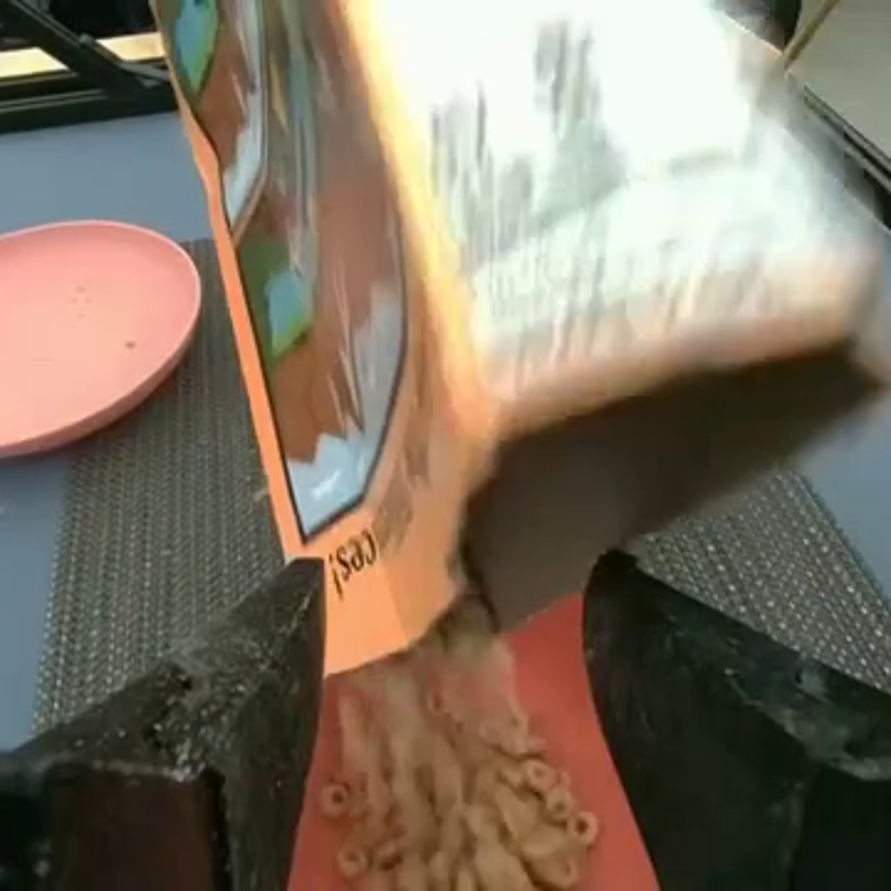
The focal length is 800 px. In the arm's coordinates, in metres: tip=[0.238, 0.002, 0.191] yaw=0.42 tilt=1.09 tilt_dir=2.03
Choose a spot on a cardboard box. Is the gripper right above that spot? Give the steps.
Cardboard box: at (548, 256)
Where the gripper would land: (448, 584)
Error right in the picture ≈ 0.010 m
Error up in the picture ≈ 0.006 m
Picture right, in the arm's axes = (cos(yaw), sin(yaw)) = (cos(0.42), sin(0.42)) = (0.913, 0.408)
Picture up, in the arm's axes = (-sin(yaw), cos(yaw)) = (-0.408, 0.913)
Move = error right × picture right + error up × picture up = 0.010 × (0.913, 0.408) + 0.006 × (-0.408, 0.913) = (0.007, 0.010) m
Target = tip + move = (0.238, 0.002) + (0.007, 0.010) = (0.245, 0.012) m
Distance to move = √(0.007² + 0.010²) = 0.012 m
Lined up (within 0.02 m)? 0.012 < 0.02, so yes
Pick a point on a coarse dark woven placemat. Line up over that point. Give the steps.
Coarse dark woven placemat: at (167, 548)
Where the gripper would land: (448, 584)
Error right in the picture ≈ -0.123 m
Error up in the picture ≈ 0.154 m
Picture right, in the arm's axes = (cos(yaw), sin(yaw)) = (cos(0.42), sin(0.42)) = (0.913, 0.408)
Picture up, in the arm's axes = (-sin(yaw), cos(yaw)) = (-0.408, 0.913)
Move = error right × picture right + error up × picture up = -0.123 × (0.913, 0.408) + 0.154 × (-0.408, 0.913) = (-0.175, 0.090) m
Target = tip + move = (0.238, 0.002) + (-0.175, 0.090) = (0.063, 0.092) m
Distance to move = √((-0.175)² + 0.090²) = 0.197 m
Lined up before the move (within 0.02 m)? 0.197 ≥ 0.02, so no
